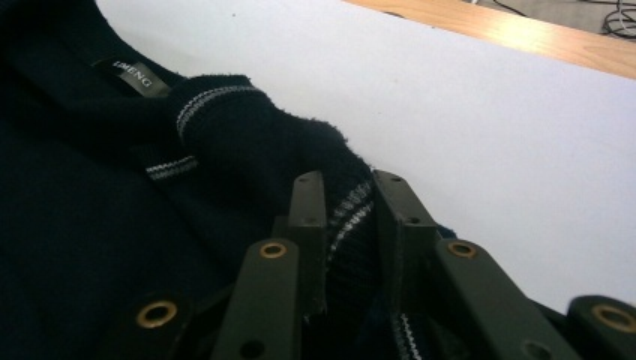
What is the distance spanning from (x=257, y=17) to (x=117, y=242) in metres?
0.247

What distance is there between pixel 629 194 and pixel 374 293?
0.201 m

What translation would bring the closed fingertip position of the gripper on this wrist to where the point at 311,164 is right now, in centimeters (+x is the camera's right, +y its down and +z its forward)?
(-1.1, -1.5, 2.2)

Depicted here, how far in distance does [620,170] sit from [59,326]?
309 millimetres

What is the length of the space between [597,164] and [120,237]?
285mm

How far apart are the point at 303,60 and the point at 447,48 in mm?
125

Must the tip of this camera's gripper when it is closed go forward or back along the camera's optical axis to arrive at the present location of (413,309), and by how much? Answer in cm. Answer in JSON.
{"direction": "back", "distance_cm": 3.4}

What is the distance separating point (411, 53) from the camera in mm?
277

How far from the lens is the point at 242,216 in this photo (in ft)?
0.518

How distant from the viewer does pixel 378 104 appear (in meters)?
0.242

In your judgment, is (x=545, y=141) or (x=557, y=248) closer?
(x=557, y=248)

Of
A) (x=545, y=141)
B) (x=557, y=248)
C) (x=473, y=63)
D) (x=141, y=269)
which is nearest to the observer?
(x=141, y=269)

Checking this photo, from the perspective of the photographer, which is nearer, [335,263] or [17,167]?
[335,263]

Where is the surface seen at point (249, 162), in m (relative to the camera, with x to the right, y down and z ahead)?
(-0.028, -0.007, 0.136)

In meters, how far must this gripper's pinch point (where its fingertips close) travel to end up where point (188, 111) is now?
0.090

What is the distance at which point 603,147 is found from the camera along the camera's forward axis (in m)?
0.215

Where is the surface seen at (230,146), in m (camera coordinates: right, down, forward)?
(-0.038, -0.015, 0.142)

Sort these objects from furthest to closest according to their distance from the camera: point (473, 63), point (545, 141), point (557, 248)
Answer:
point (473, 63)
point (545, 141)
point (557, 248)

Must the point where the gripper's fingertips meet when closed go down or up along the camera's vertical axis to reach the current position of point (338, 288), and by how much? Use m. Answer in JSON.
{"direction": "down", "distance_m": 0.022}

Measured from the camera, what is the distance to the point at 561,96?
0.797 ft

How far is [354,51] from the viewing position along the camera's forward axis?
0.279 m

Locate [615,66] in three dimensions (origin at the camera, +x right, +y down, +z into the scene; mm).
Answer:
(272, -104, 295)

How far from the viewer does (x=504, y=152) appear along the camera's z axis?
0.703 feet

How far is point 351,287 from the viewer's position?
0.092m

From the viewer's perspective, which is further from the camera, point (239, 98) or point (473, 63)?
point (473, 63)

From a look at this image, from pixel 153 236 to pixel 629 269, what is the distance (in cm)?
24.7

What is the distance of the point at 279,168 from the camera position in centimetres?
13.7
